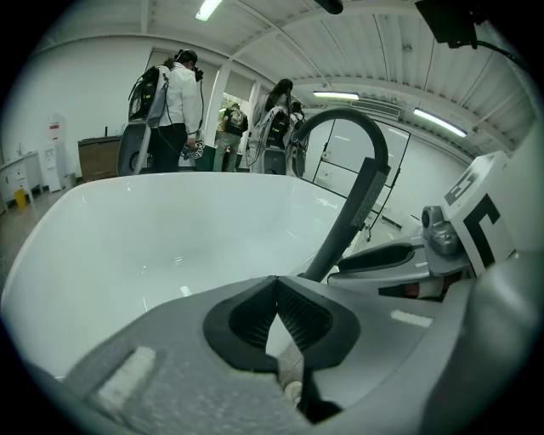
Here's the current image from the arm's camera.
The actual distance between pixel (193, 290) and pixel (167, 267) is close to 19.8 cm.
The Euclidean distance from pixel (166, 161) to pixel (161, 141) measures 16.5 cm.
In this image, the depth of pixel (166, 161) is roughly 80.4 cm.
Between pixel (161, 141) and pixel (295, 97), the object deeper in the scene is pixel (295, 97).
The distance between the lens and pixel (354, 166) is 168.4 cm.
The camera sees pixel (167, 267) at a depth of 52.9 cm.
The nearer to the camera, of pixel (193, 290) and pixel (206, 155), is pixel (193, 290).
